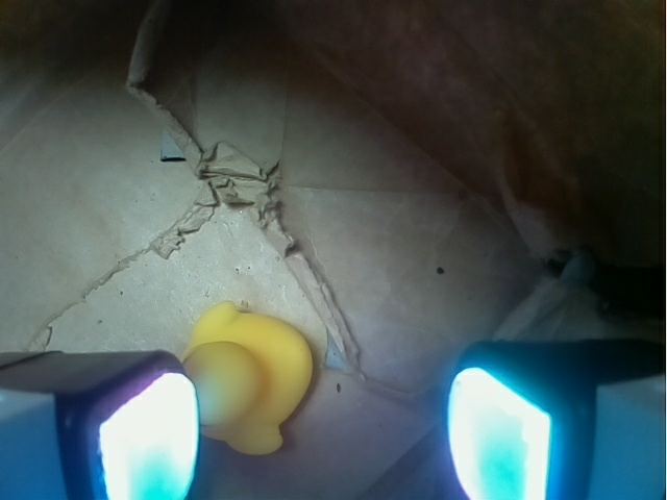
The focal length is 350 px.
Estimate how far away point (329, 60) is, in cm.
11.1
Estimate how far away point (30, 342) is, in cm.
9.4
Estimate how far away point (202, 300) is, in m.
0.10
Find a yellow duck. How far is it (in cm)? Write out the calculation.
Pixel: (246, 361)
Opposite edges: (218, 439), (267, 316)
Size in pixels = √((267 - 218)² + (439 - 316)²) = 132 px
Real size ≈ 3.1 cm
Depth = focal length × real size / size in pixels = 350 × 3.1 / 132 = 8.2 cm
